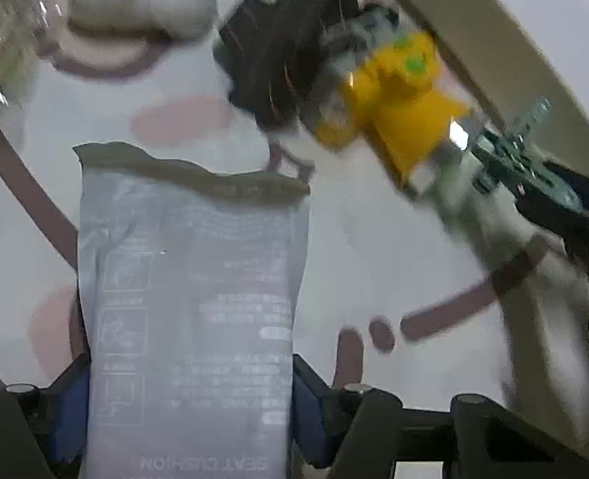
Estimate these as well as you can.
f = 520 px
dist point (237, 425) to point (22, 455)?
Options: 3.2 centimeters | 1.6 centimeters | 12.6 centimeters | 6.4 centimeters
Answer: 6.4 centimeters
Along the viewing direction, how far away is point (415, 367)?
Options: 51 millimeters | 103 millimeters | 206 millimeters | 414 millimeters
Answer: 206 millimeters
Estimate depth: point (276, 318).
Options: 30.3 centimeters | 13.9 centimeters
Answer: 13.9 centimeters
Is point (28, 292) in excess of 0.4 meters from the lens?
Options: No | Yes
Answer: No
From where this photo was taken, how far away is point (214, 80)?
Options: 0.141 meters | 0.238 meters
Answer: 0.238 meters
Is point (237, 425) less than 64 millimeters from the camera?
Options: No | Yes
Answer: No
